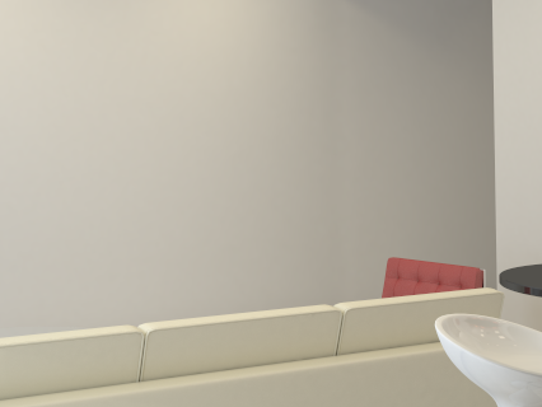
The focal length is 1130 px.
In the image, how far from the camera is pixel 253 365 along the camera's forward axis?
397 cm

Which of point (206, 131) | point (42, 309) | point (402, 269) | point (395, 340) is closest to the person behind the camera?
point (395, 340)

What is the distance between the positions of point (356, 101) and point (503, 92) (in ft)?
6.68

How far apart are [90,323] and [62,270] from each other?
447 millimetres

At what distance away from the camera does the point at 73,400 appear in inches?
138

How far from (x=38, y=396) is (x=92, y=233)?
184 inches

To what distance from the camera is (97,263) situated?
322 inches

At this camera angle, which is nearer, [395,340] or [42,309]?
[395,340]

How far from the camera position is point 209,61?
8.57 meters

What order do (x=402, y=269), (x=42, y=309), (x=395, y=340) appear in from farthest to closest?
(x=42, y=309) > (x=402, y=269) > (x=395, y=340)

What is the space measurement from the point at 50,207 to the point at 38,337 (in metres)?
4.53

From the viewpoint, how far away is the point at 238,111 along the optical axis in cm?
874

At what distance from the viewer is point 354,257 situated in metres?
9.40

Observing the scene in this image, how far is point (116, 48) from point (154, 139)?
73cm

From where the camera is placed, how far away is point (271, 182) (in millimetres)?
8936

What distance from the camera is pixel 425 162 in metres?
9.76

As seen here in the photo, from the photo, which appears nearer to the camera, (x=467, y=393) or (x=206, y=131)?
(x=467, y=393)

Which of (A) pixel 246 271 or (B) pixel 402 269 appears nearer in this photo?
(B) pixel 402 269

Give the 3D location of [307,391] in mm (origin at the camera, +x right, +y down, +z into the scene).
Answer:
(124, 642, 3986)

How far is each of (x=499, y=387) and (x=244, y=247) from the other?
19.1 ft

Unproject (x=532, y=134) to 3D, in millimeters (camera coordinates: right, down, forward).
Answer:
(1682, -449, 7279)

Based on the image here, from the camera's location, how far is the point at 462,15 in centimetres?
991

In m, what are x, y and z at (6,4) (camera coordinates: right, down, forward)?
(-1.84, -1.38, 7.70)
